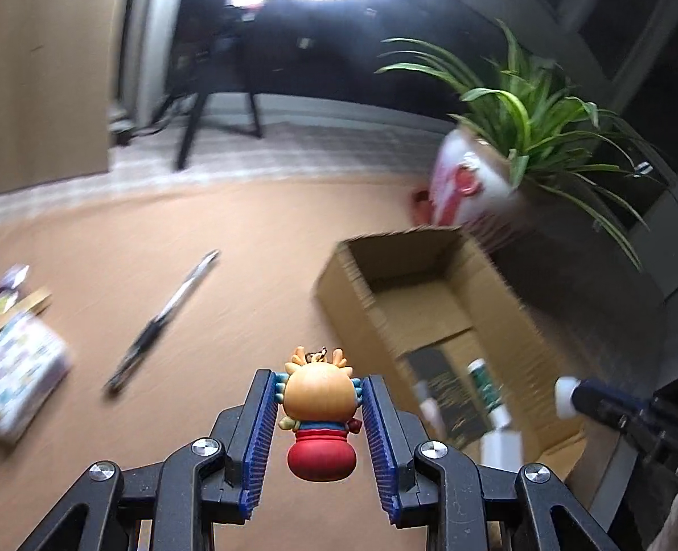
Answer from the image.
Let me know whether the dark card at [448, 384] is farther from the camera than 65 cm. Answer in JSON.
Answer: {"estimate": false}
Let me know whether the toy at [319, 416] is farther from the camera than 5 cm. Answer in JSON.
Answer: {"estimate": true}
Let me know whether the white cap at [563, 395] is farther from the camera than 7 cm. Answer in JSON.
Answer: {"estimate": true}
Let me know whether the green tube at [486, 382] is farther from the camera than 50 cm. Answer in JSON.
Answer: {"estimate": false}
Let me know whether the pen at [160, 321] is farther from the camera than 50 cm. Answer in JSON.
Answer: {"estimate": false}
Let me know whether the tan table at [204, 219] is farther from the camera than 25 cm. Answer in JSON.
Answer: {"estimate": true}
